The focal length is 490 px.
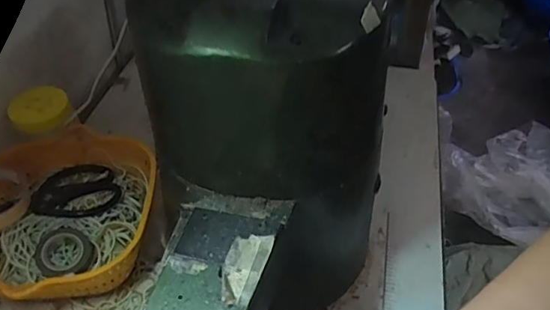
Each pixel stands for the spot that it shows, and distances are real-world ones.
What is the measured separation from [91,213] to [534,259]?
432 mm

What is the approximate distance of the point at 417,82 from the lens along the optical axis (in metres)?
0.785

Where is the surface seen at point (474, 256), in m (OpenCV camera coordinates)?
(0.551, 0.280, 1.349)

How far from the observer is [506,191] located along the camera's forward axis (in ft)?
4.898

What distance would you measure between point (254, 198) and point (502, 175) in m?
1.356

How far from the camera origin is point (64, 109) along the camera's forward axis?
594 mm

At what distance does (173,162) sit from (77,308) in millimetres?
226

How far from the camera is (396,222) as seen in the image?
23.55 inches

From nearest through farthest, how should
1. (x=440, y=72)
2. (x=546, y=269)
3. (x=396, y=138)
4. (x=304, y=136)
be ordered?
(x=546, y=269) < (x=304, y=136) < (x=396, y=138) < (x=440, y=72)

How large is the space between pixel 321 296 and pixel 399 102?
0.326 metres

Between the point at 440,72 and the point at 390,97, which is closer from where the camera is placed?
the point at 390,97

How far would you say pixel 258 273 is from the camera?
0.342 m

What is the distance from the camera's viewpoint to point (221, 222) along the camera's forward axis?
373mm

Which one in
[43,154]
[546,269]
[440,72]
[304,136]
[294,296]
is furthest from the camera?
[440,72]

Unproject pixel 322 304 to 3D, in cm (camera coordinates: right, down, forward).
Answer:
(5.1, 16.2, 53.1)

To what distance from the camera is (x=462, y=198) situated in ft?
4.828

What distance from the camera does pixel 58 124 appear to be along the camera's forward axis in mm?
589

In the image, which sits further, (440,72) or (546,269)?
(440,72)

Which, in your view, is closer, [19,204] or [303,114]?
[303,114]

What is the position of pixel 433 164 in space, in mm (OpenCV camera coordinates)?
(215, 13, 662)

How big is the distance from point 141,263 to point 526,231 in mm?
1215

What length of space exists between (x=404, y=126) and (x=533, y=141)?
1.134 metres

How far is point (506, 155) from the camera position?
1.567 metres
